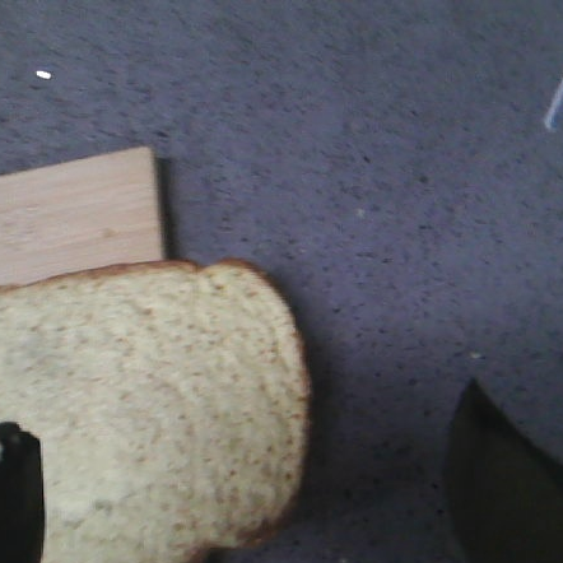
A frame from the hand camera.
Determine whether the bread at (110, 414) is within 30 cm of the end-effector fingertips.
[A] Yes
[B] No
A
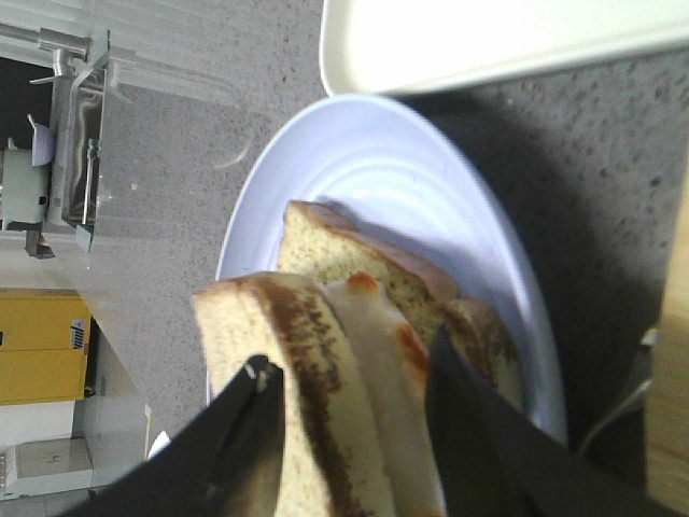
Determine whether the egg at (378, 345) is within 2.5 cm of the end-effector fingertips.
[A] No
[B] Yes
A
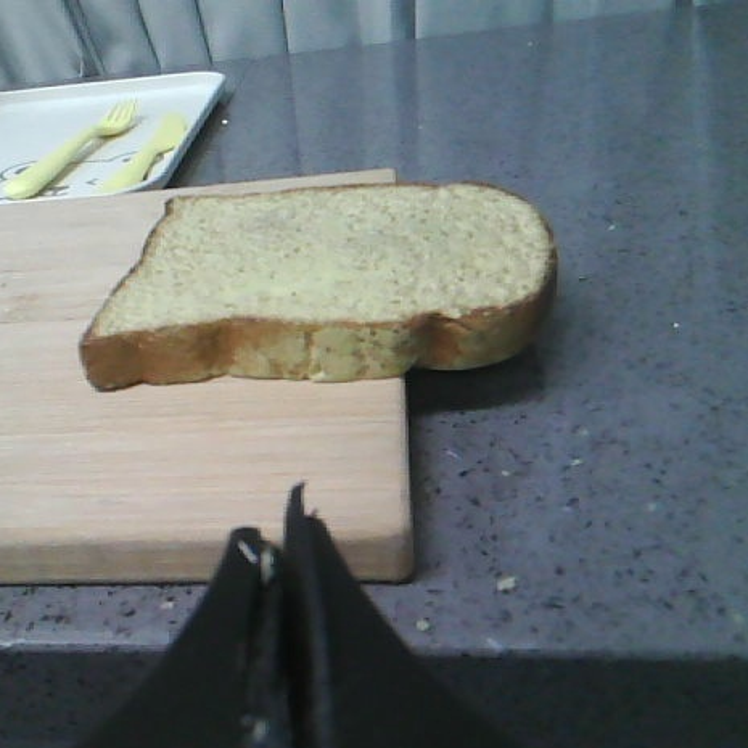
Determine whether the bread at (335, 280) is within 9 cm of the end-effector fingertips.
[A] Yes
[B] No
B
